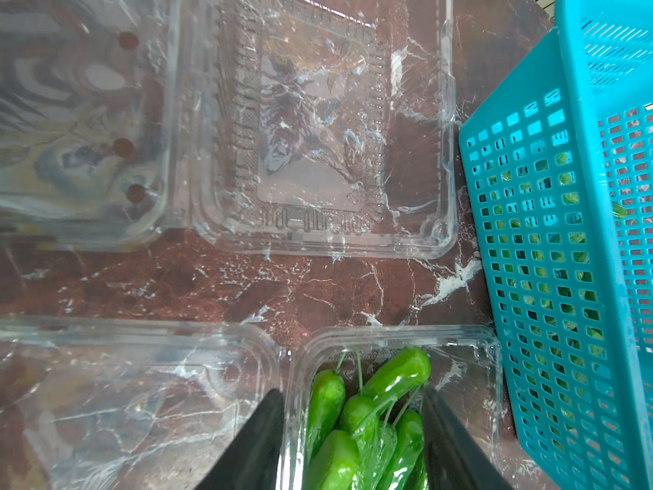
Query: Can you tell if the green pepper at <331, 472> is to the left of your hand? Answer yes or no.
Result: yes
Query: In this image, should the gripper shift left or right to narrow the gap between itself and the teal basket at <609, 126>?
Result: right
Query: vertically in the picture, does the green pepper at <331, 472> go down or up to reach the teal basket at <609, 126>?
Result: up
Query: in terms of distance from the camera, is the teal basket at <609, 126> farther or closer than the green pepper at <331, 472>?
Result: farther
